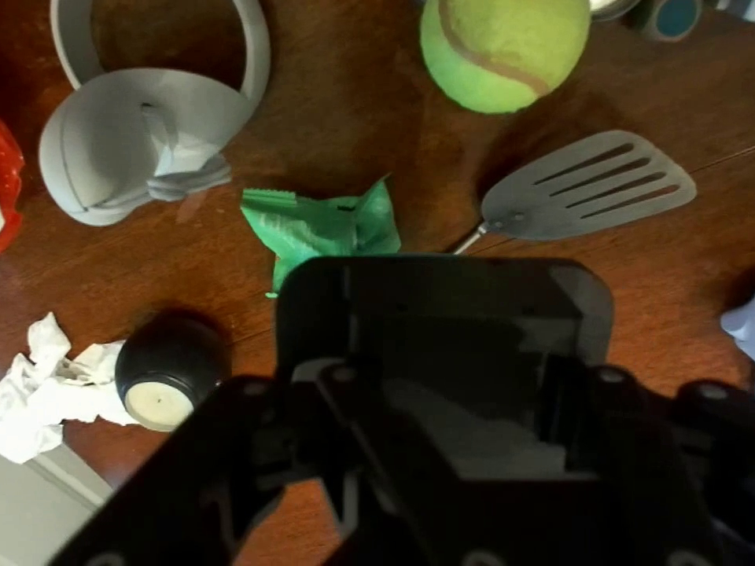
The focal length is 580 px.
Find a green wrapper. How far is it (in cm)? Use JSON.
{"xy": [325, 224], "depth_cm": 29.1}
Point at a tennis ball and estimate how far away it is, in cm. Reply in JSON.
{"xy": [506, 50], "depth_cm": 20.2}
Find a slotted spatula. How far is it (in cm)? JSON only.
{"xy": [588, 189], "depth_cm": 26.7}
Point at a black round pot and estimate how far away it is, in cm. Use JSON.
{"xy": [175, 369], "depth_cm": 32.6}
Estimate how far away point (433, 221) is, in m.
0.322
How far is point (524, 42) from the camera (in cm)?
20.0
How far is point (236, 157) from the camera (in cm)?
30.7
